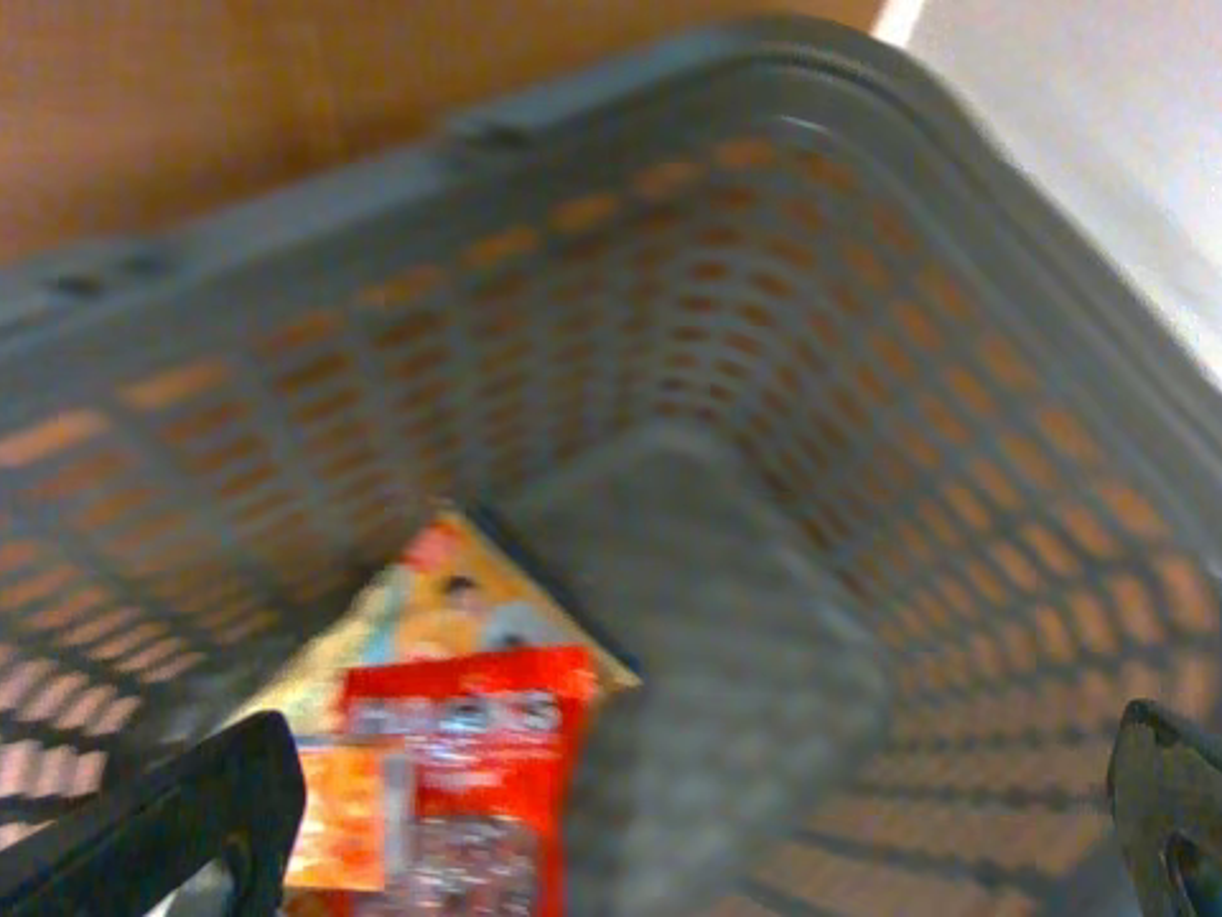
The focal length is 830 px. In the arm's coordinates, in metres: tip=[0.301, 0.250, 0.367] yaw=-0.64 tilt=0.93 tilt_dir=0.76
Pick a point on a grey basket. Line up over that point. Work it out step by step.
Grey basket: at (1093, 533)
Going straight down, the gripper lands at: (551, 830)
Gap right in the image: about 0.184 m
Gap up in the image: about 0.101 m
Image right, in the arm's axes = (cos(yaw), sin(yaw)) = (cos(-0.64), sin(-0.64)) = (0.802, -0.597)
Image up, in the arm's axes = (-sin(yaw), cos(yaw)) = (0.597, 0.802)
Move = gap right * image right + gap up * image up = 0.184 * (0.802, -0.597) + 0.101 * (0.597, 0.802) = (0.208, -0.029) m
Goal = tip + move = (0.301, 0.250) + (0.208, -0.029) = (0.509, 0.221) m
Distance to move = sqrt(0.208^2 + (-0.029)^2) = 0.210 m
Already lined up (within 0.02 m)? 0.210 >= 0.02, so no
